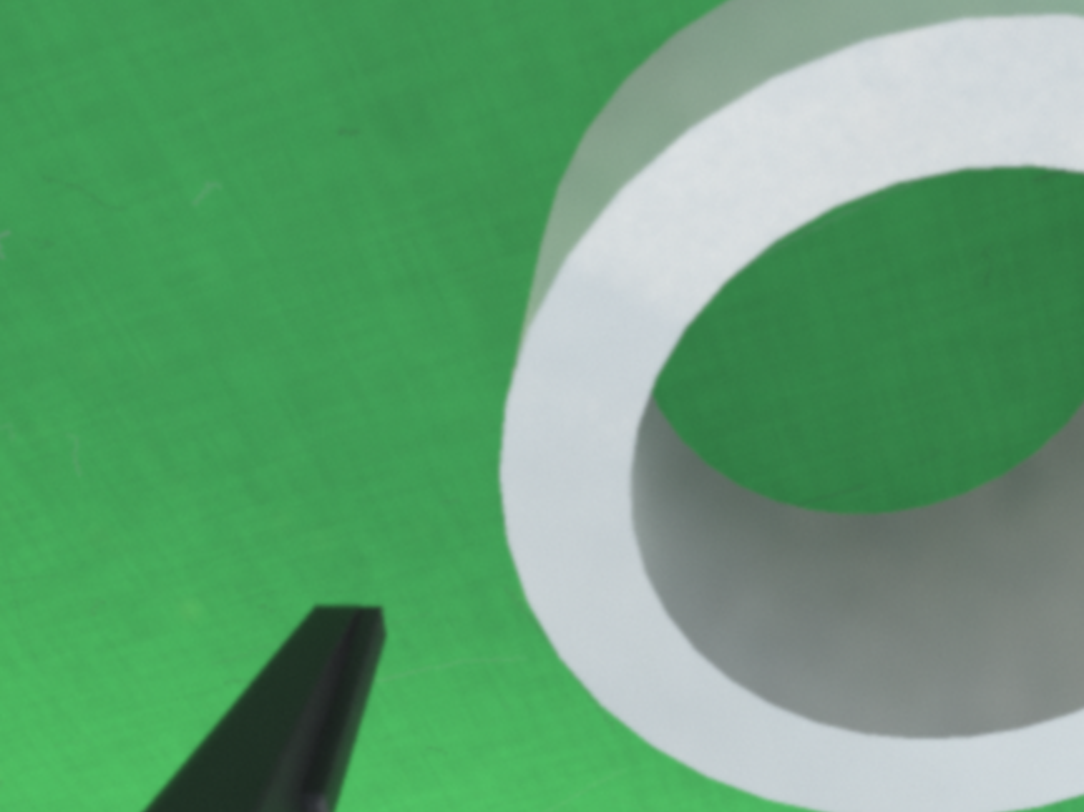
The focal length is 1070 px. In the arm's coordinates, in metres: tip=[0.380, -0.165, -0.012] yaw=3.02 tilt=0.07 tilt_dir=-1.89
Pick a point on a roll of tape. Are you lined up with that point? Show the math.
Roll of tape: pixel (1014, 581)
Going straight down, the gripper lands at: (710, 341)
Gap right in the image ≈ 0.044 m
Gap up in the image ≈ -0.028 m
Image right, in the arm's axes = (cos(yaw), sin(yaw)) = (cos(3.02), sin(3.02)) = (-0.993, 0.121)
Image up, in the arm's axes = (-sin(yaw), cos(yaw)) = (-0.121, -0.993)
Move = gap right * image right + gap up * image up = 0.044 * (-0.993, 0.121) + (-0.028) * (-0.121, -0.993) = (-0.040, 0.033) m
New position = tip + move = (0.380, -0.165) + (-0.040, 0.033) = (0.340, -0.132) m
Length of the move = sqrt((-0.040)^2 + 0.033^2) = 0.052 m
Lined up (within 0.02 m)? 0.052 >= 0.02, so no
